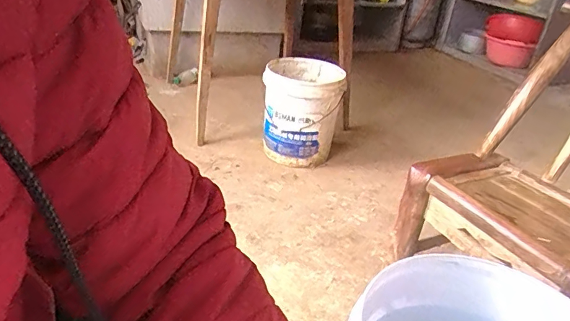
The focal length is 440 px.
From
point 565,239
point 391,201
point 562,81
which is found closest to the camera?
point 565,239

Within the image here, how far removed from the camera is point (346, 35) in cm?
158.1

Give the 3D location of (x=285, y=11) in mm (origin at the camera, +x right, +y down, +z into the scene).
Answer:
(1, -648, 1920)

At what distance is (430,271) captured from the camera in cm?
59.2

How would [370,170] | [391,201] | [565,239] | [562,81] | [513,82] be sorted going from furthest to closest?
1. [513,82]
2. [562,81]
3. [370,170]
4. [391,201]
5. [565,239]

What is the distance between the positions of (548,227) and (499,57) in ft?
6.470

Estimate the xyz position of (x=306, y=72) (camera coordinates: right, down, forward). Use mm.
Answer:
(76, -303, 1515)

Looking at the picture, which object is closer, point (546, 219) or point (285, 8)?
point (546, 219)

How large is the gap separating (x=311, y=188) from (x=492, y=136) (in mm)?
572

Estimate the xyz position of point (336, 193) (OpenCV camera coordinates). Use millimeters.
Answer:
(157, 100, 1356)

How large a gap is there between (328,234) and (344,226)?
7.9 cm

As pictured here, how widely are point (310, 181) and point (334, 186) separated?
80 mm

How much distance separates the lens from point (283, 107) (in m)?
1.372

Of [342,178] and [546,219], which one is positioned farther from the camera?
[342,178]

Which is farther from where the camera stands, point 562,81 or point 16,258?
point 562,81

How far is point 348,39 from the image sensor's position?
1562 millimetres

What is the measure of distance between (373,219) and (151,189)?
3.394ft

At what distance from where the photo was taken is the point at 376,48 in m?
2.759

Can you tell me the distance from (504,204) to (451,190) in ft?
0.333

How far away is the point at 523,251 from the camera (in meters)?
0.738

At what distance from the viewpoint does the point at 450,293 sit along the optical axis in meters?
0.624

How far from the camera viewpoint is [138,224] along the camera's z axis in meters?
0.248

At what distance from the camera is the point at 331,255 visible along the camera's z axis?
1.116 meters
